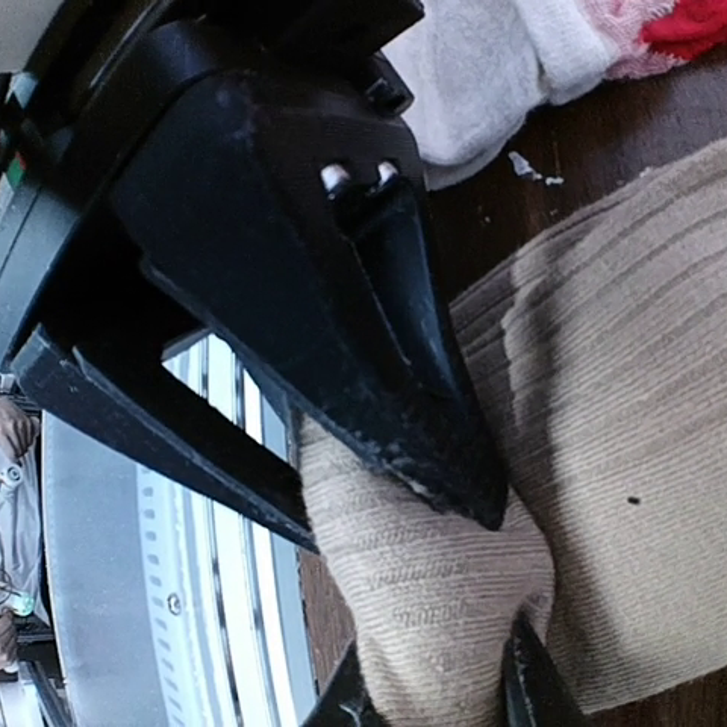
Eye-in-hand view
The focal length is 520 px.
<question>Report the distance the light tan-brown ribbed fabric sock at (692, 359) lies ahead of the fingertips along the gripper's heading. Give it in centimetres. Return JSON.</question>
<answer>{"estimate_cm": 0.7}</answer>
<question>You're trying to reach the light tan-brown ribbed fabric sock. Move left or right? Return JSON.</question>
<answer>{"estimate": "right"}</answer>
